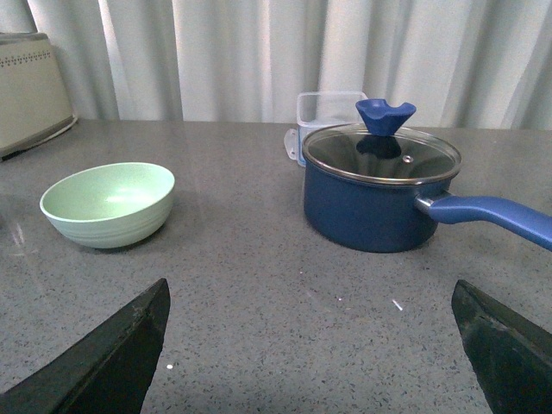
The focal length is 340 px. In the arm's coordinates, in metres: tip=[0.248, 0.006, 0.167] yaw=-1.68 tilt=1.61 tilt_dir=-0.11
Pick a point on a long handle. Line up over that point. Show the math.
Long handle: pixel (449, 209)
Where the gripper would land: below the picture
Offset right in the picture ≈ 0.140 m
Offset up in the picture ≈ 0.185 m
Picture right, in the arm's axes = (cos(yaw), sin(yaw)) = (cos(-1.68), sin(-1.68)) = (-0.109, -0.994)
Picture up, in the arm's axes = (-sin(yaw), cos(yaw)) = (0.994, -0.109)
Move = offset right × picture right + offset up × picture up = 0.140 × (-0.109, -0.994) + 0.185 × (0.994, -0.109) = (0.169, -0.159) m
Goal = tip + move = (0.248, 0.006) + (0.169, -0.159) = (0.417, -0.153) m
Distance to move = √(0.169² + (-0.159)²) = 0.232 m
Lined up before moving (within 0.02 m)? 0.232 ≥ 0.02, so no
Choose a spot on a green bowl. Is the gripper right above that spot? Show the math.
Green bowl: pixel (109, 206)
Where the gripper would land: below the picture
Offset right in the picture ≈ -0.220 m
Offset up in the picture ≈ 0.301 m
Picture right, in the arm's axes = (cos(yaw), sin(yaw)) = (cos(-1.68), sin(-1.68)) = (-0.109, -0.994)
Picture up, in the arm's axes = (-sin(yaw), cos(yaw)) = (0.994, -0.109)
Move = offset right × picture right + offset up × picture up = -0.220 × (-0.109, -0.994) + 0.301 × (0.994, -0.109) = (0.323, 0.186) m
Goal = tip + move = (0.248, 0.006) + (0.323, 0.186) = (0.571, 0.192) m
Distance to move = √(0.323² + 0.186²) = 0.373 m
Lined up (within 0.02 m)? 0.373 ≥ 0.02, so no
